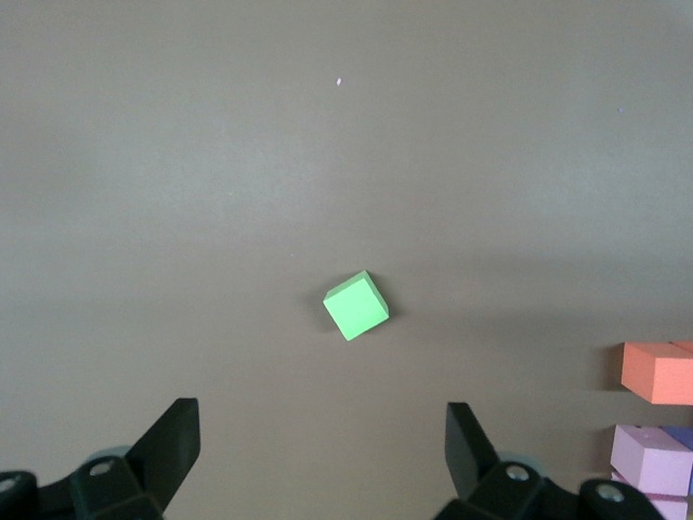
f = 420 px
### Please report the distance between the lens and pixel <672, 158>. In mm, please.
532

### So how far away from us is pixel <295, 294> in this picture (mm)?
584

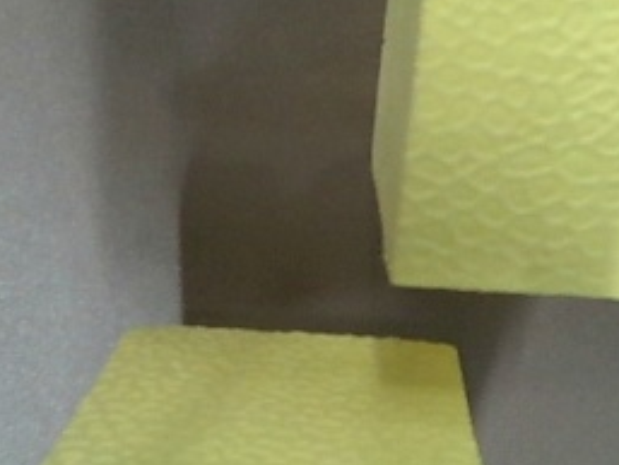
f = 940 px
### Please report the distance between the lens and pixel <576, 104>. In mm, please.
119

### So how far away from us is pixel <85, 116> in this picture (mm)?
179

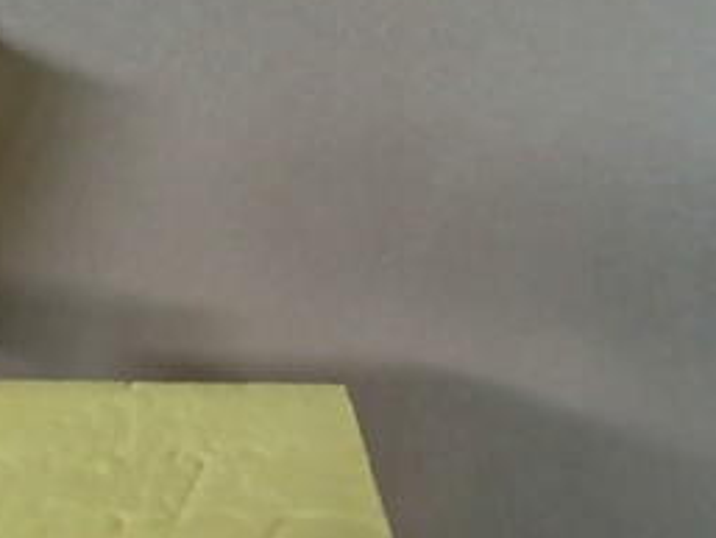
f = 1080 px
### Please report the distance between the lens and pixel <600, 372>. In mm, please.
221

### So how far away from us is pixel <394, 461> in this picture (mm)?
224

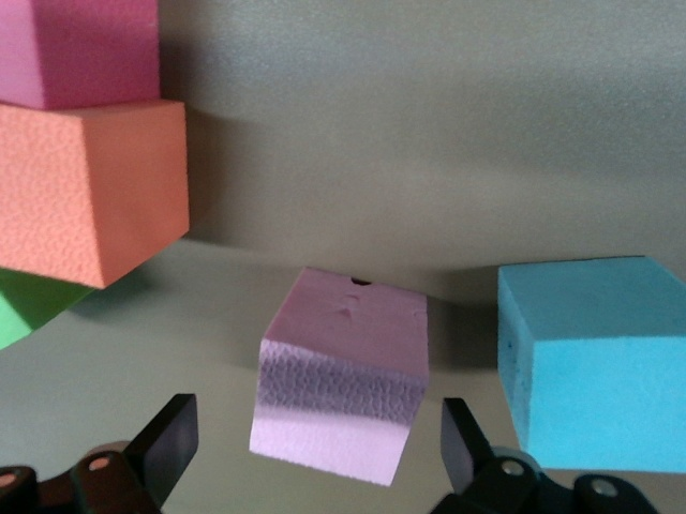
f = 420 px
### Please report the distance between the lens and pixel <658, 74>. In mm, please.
147

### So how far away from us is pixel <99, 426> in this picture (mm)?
278

